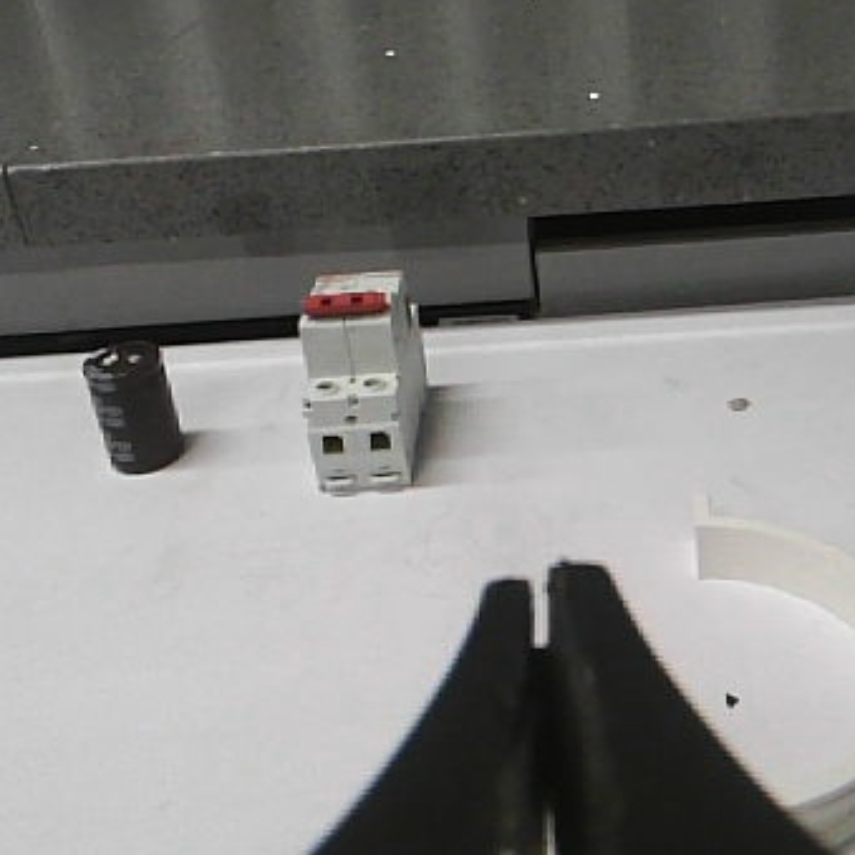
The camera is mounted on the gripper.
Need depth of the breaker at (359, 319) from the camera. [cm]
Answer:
It's about 46.2 cm away.
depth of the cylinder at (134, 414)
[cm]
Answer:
Roughly 49.2 cm.
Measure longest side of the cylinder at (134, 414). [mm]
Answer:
Probably 52 mm.
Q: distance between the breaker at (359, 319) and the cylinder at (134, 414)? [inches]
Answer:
Around 4.1 in.
